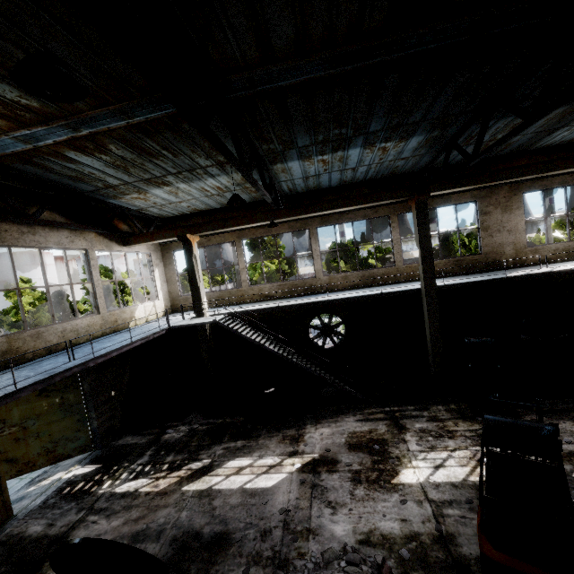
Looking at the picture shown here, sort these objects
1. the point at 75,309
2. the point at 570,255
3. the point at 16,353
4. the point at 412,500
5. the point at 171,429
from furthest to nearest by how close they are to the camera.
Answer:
the point at 570,255
the point at 171,429
the point at 75,309
the point at 16,353
the point at 412,500

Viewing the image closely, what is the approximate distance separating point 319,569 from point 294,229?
508 inches

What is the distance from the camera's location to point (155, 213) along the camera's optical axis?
1509 centimetres

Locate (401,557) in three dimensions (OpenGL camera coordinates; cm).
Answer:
(217, -513, -545)

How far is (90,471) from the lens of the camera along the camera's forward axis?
9562 mm

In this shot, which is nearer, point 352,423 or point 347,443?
point 347,443

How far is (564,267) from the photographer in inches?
466

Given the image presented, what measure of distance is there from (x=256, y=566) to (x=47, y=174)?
463 inches

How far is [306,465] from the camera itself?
8336mm

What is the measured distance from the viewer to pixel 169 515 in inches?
286

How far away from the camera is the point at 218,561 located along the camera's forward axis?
5.88 metres

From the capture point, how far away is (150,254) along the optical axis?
15.4 metres

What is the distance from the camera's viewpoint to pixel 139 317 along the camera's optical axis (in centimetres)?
1382

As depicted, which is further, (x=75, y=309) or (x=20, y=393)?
(x=75, y=309)

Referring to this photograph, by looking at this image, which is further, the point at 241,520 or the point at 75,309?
the point at 75,309

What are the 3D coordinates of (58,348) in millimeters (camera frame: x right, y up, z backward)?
(-7661, -2062, -9633)

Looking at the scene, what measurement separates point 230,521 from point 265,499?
947mm

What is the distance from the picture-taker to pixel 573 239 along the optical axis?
2870 centimetres

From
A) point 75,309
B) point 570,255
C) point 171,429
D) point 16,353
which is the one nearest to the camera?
point 16,353

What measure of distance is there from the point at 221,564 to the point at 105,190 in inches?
471

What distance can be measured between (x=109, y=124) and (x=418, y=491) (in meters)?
11.4

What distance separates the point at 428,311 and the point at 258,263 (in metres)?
22.1

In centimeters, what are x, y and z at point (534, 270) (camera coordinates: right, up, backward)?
(1067, 71, -1234)
